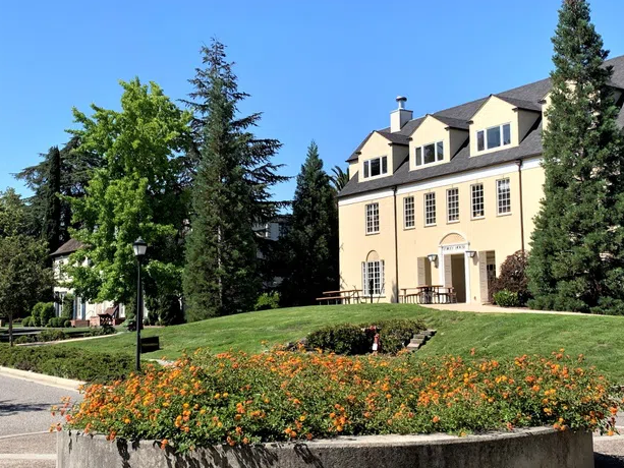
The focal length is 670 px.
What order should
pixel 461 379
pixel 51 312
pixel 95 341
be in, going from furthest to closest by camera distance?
1. pixel 51 312
2. pixel 95 341
3. pixel 461 379

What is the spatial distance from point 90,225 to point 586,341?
92.1ft

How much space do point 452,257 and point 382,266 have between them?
465 centimetres

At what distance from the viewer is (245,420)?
6103 millimetres

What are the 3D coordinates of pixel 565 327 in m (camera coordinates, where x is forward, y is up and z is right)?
(18.94, -2.66, 7.24)

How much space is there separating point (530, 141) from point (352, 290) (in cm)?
1313

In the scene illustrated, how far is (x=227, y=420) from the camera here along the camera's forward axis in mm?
6135

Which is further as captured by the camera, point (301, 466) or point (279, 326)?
point (279, 326)

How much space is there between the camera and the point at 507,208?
31443 millimetres

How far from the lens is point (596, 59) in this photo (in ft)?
88.4

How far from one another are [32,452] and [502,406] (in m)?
6.39

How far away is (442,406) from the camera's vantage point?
6.58m

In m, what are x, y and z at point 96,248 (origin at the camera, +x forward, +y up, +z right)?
(36.49, -0.81, -11.80)

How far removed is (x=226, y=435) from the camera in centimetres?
605

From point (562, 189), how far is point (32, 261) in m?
24.7

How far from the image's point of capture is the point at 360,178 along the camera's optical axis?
4129 cm

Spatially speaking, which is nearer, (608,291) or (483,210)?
(608,291)

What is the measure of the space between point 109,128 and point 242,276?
11.1 metres

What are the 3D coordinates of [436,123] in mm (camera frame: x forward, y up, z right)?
(36600, 6070, 6826)

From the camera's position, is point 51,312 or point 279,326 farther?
point 51,312

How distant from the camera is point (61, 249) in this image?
61605mm

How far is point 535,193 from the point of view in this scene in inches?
1183

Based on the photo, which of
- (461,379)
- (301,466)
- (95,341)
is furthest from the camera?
(95,341)
